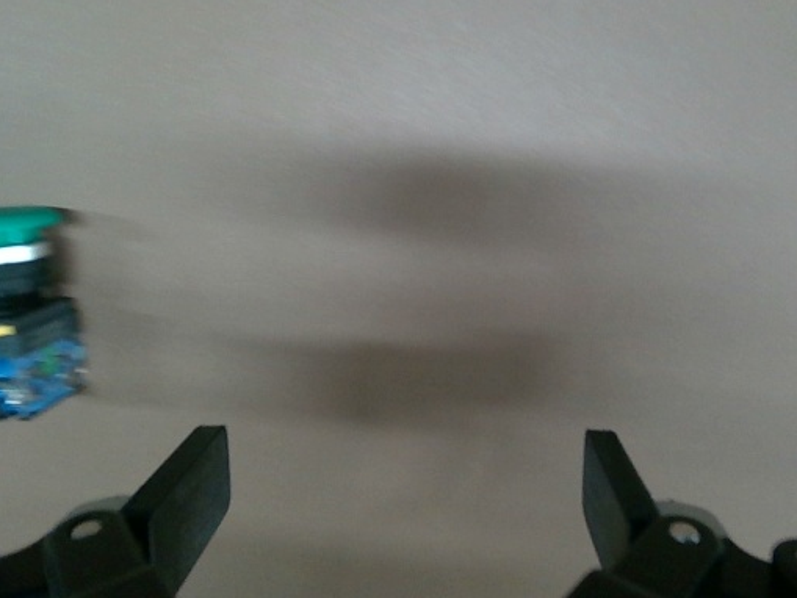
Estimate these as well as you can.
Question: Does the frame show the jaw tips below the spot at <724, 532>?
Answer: No

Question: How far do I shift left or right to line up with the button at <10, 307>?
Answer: Left: 153 mm

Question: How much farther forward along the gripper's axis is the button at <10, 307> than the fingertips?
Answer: 64 mm

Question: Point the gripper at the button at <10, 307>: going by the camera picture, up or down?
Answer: Up

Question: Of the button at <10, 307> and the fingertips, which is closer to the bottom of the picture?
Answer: The fingertips

